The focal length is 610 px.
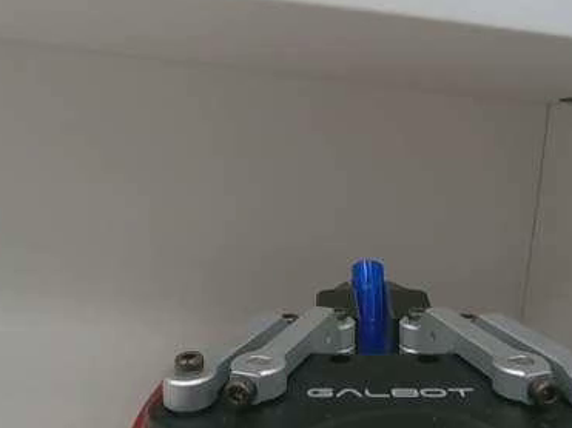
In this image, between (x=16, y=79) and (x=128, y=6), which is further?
(x=16, y=79)

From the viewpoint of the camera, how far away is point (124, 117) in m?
0.443

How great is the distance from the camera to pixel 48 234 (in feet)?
1.493

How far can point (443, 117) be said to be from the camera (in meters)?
0.436

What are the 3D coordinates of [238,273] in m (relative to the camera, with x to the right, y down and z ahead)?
(-0.034, 0.043, 0.455)

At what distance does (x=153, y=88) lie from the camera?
0.439 m

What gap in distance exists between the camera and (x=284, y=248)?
1.481ft

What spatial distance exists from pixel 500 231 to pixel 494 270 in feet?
0.096

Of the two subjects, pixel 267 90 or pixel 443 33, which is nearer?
pixel 443 33

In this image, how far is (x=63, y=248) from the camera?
45.6cm

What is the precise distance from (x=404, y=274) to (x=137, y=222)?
0.199m

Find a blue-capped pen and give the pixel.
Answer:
(366, 302)

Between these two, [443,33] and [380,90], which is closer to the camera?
[443,33]

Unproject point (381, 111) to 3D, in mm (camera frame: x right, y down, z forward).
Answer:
(70, -75, 436)

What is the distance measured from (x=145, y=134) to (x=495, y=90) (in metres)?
0.245

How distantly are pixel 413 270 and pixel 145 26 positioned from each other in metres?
0.263

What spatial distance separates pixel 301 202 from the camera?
0.447 meters

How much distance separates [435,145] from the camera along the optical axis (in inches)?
17.26
